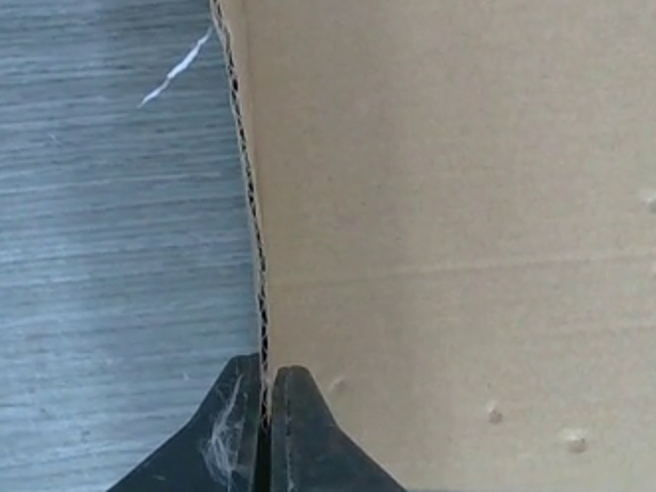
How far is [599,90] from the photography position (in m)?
0.195

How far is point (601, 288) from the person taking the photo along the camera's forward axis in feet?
0.669

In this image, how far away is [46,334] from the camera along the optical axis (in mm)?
203

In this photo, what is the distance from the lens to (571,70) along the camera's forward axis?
0.636ft

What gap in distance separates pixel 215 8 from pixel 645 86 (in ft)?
0.344

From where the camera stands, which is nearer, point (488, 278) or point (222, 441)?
point (222, 441)

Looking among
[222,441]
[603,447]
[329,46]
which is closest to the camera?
[222,441]

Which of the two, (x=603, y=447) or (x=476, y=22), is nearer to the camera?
(x=476, y=22)

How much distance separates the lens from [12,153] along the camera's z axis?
19.3 cm

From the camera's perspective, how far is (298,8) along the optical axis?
0.188m

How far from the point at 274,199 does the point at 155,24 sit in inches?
2.01

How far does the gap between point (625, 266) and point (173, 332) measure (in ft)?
0.387

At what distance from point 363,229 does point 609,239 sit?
0.062 m

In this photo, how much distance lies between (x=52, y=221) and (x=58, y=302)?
0.022m

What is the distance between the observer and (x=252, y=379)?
5.25 inches

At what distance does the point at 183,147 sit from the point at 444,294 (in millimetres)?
76

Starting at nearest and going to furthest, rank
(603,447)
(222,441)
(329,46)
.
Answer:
(222,441), (329,46), (603,447)

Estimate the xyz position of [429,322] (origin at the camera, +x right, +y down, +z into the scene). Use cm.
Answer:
(2.6, 2.0, 20.3)

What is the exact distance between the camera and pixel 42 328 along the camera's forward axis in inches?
7.97

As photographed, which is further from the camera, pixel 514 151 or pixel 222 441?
pixel 514 151

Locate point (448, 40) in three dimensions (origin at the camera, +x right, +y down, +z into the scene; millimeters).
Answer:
(29, -49, 191)

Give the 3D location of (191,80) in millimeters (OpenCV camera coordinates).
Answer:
(-34, -41, 192)

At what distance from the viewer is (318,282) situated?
0.655 feet
